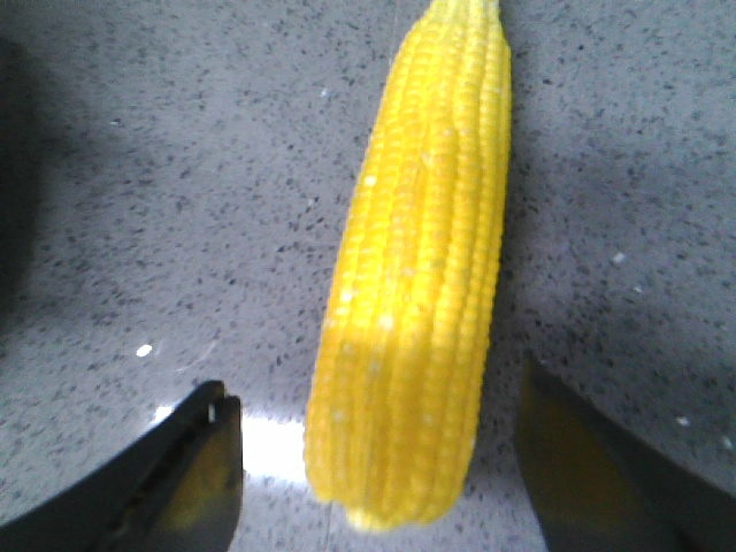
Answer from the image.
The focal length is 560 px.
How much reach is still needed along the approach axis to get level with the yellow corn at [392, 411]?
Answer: ~0.036 metres
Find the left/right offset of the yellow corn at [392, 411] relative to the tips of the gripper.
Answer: right by 0.005 metres
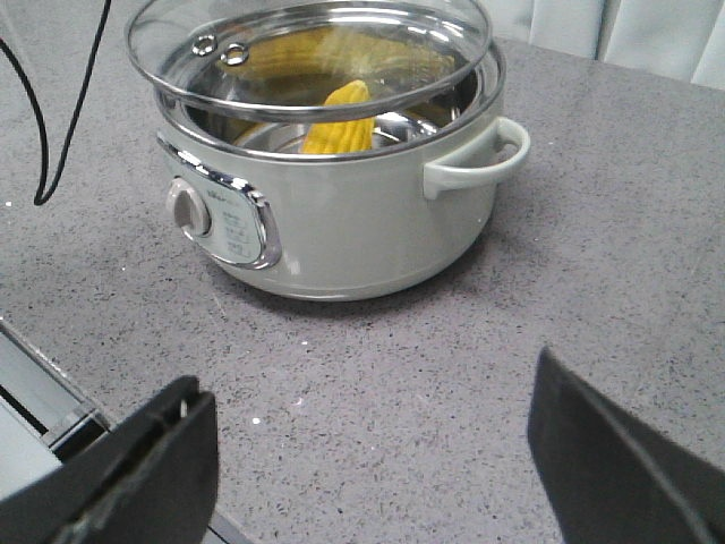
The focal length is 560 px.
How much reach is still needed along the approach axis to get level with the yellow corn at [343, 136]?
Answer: ~0.310 metres
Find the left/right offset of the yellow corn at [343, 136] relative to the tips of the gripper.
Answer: left by 0.016 metres
